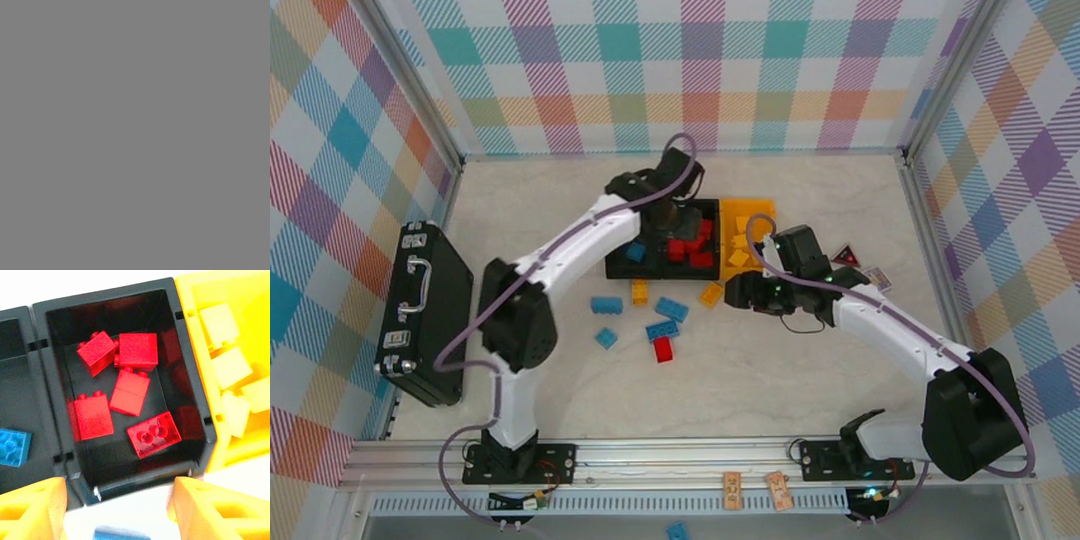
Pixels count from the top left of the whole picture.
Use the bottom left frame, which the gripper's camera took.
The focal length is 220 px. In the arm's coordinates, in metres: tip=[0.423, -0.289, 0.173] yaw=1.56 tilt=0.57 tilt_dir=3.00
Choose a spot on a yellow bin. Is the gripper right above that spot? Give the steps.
Yellow bin: at (200, 341)
Where the gripper would land: (107, 453)
Gap right in the picture: about 0.072 m
Gap up in the picture: about 0.096 m
Picture right, in the arm's axes = (cos(yaw), sin(yaw)) = (cos(1.56), sin(1.56)) = (0.011, 1.000)
Picture up, in the arm's axes = (-sin(yaw), cos(yaw)) = (-1.000, 0.011)
Move = gap right * picture right + gap up * picture up = 0.072 * (0.011, 1.000) + 0.096 * (-1.000, 0.011) = (-0.095, 0.073) m
New position = tip + move = (0.423, -0.289) + (-0.095, 0.073) = (0.328, -0.216) m
Length of the move = sqrt((-0.095)^2 + 0.073^2) = 0.120 m
Lined up (within 0.02 m)? 0.120 >= 0.02, so no
